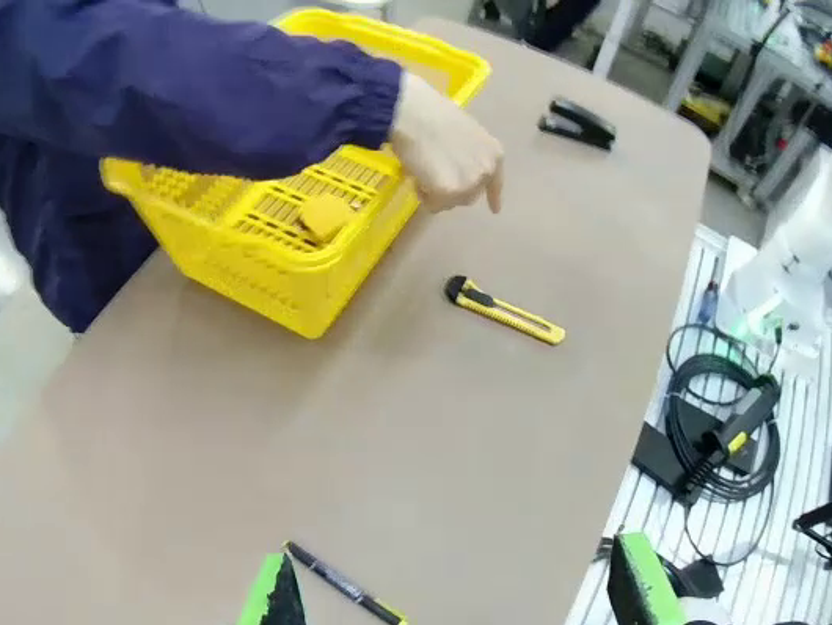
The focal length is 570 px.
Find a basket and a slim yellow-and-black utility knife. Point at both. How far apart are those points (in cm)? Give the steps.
Basket: pixel (234, 236), depth ≈ 41.5 cm
Slim yellow-and-black utility knife: pixel (465, 294), depth ≈ 63.3 cm
Offset across the image ≈ 19.6 cm
Depth offset = 63.3 - 41.5 = 21.8 cm
Straight-line distance = √(offset across the image² + depth offset²) = √(19.6² + 21.8²) = 29.3 cm
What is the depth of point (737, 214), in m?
2.08
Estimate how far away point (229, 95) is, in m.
0.34
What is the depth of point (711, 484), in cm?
71.2
